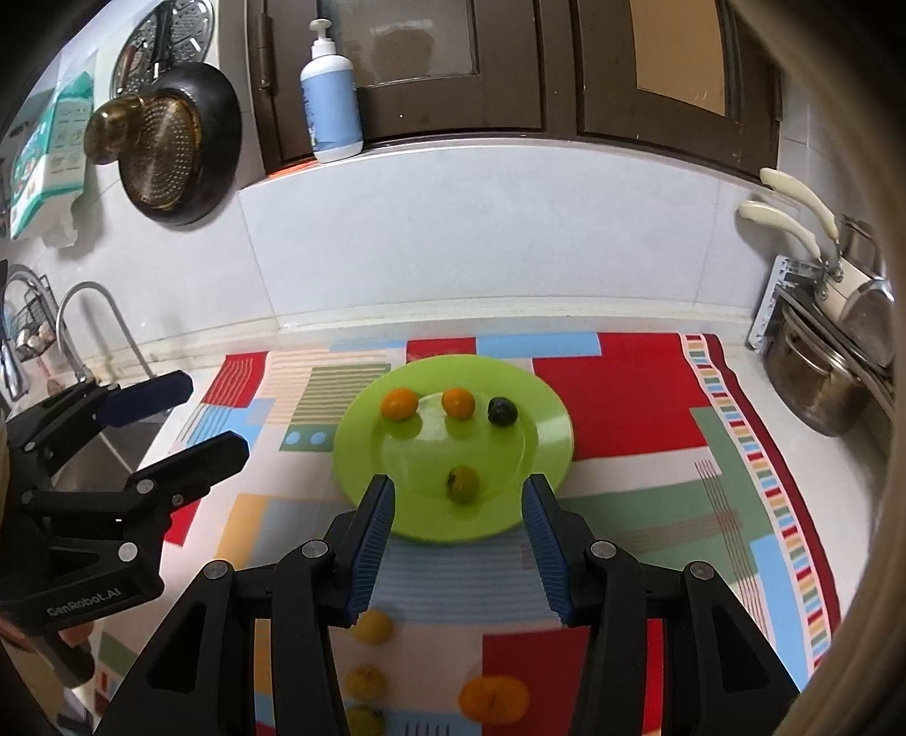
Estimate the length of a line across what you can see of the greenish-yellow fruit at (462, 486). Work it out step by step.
True size: about 3.0 cm
Opposite edges: (459, 504), (466, 467)
Size in pixels = sqrt((466 - 459)^2 + (504 - 467)^2) = 38 px
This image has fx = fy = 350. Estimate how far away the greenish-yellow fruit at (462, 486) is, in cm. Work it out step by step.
Distance = focal length * true size / size in pixels = 350 * 3.0 / 38 = 27.6 cm
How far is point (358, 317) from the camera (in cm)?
42.9
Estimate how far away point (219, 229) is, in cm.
33.4
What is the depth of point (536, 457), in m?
0.290
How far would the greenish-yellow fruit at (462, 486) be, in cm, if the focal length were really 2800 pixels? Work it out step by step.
Distance = focal length * true size / size in pixels = 2800 * 3.0 / 38 = 221.1 cm
